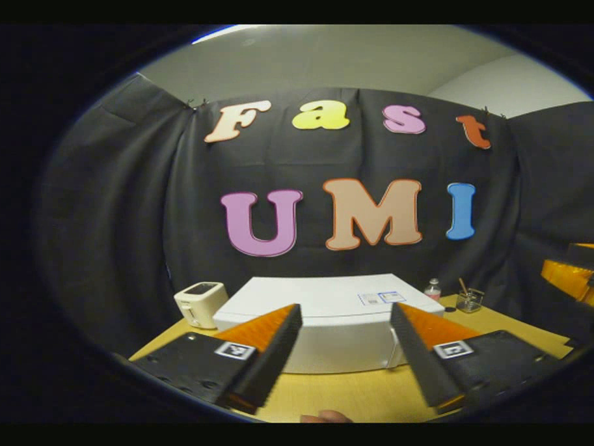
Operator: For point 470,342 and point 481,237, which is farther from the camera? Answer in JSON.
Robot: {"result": "point 481,237"}
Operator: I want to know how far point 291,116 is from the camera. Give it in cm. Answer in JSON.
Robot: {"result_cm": 62.9}
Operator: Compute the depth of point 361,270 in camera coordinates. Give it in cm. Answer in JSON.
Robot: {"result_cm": 61.1}
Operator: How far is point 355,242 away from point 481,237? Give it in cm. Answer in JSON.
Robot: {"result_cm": 46.0}
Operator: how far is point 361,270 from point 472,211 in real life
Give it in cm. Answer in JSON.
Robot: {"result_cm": 46.9}
